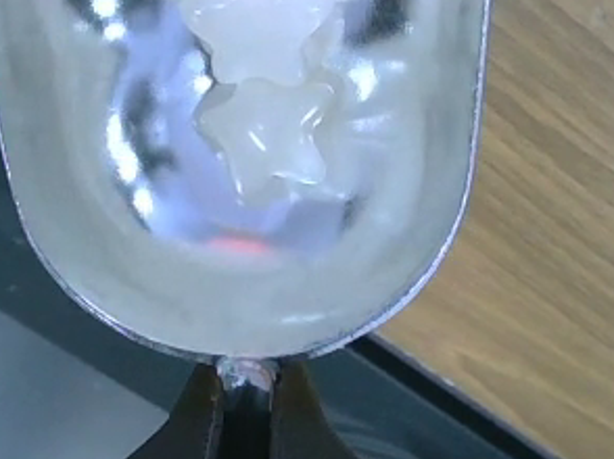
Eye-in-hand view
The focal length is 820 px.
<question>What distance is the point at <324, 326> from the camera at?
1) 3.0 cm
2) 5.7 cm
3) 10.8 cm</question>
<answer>3</answer>
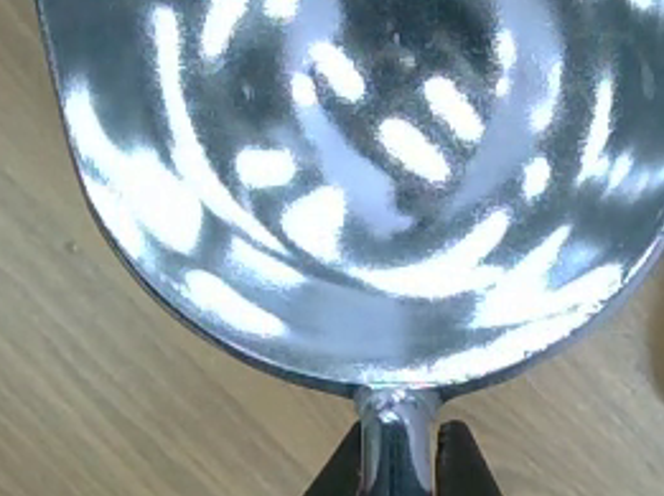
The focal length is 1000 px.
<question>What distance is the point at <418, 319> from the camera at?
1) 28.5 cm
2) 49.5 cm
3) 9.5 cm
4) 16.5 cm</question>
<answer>3</answer>
